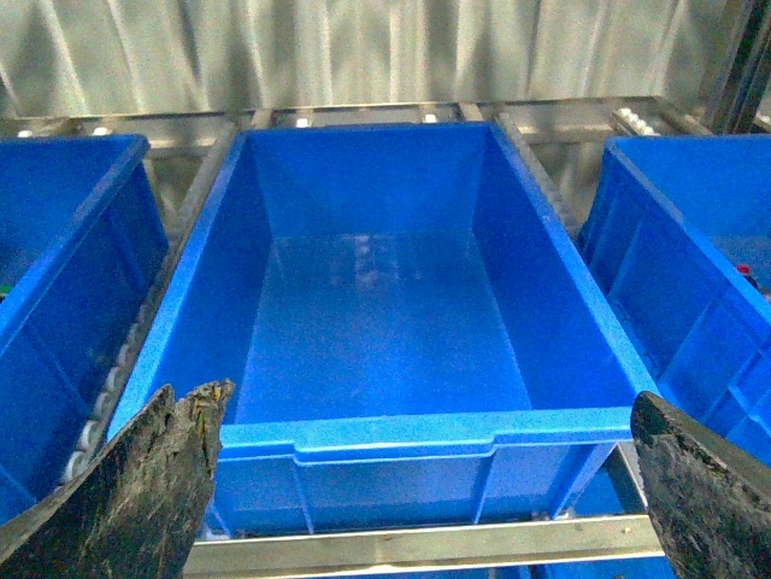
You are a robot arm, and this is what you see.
With respect to the fingers, the blue box @ (702, 346) is located on the right.
